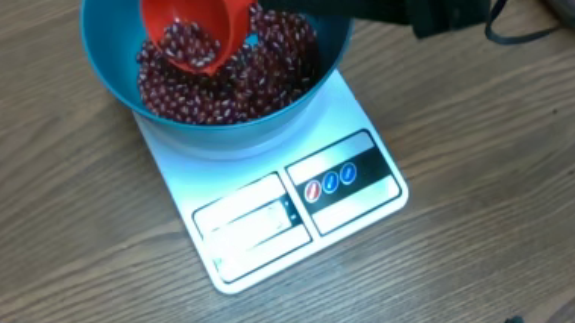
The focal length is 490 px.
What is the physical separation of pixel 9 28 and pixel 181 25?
0.21 m

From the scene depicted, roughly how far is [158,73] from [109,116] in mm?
71

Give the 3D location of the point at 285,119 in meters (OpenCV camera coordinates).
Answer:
(-0.001, -0.026, 0.302)

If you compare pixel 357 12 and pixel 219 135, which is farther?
pixel 219 135

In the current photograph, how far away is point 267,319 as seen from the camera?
33.6cm

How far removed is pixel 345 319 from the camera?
338 mm

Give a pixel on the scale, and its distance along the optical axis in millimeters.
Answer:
[289, 202], 347 millimeters

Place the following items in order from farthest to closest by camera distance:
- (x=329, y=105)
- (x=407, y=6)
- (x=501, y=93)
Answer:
(x=501, y=93) > (x=329, y=105) > (x=407, y=6)

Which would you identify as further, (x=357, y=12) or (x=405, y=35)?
(x=405, y=35)

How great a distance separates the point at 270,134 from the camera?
31.6 centimetres

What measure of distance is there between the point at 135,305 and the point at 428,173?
0.23 metres

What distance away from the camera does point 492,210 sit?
369 mm

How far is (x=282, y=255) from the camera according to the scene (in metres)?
0.34

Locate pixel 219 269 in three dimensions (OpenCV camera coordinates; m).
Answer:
(-0.047, 0.073, 0.331)

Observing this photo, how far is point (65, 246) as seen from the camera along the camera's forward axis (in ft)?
1.14

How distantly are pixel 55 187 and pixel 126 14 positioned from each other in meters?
0.14

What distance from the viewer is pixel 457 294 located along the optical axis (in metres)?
0.35

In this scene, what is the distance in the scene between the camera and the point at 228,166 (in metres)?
0.35
